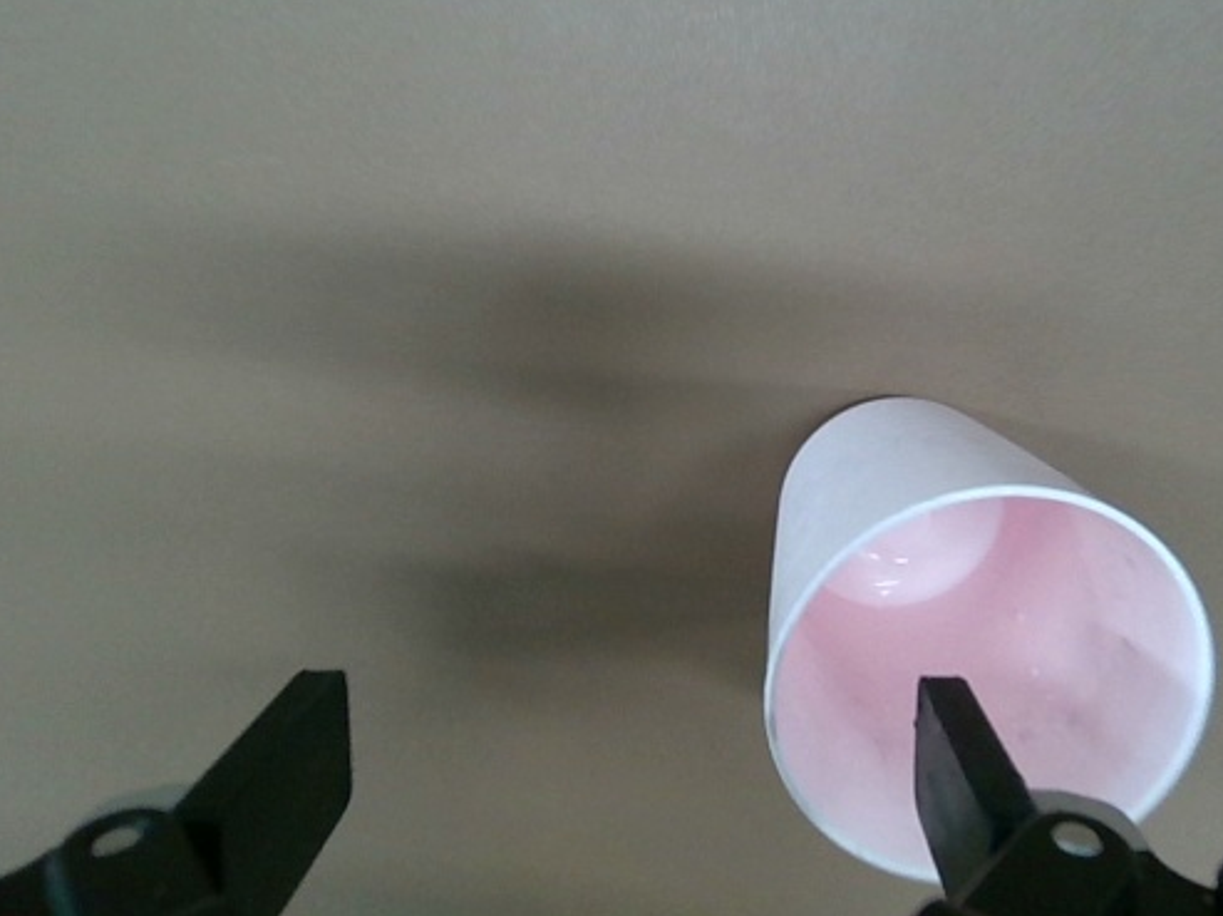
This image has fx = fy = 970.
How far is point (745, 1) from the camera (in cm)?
21.1
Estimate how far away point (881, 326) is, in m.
0.230
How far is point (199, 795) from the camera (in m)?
0.115
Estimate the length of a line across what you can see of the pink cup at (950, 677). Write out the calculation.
Real span ~ 7.6 cm
Endpoints: (847, 850), (1068, 482)
Apparent span = sqrt((1068 - 847)**2 + (850 - 482)**2) = 429 px
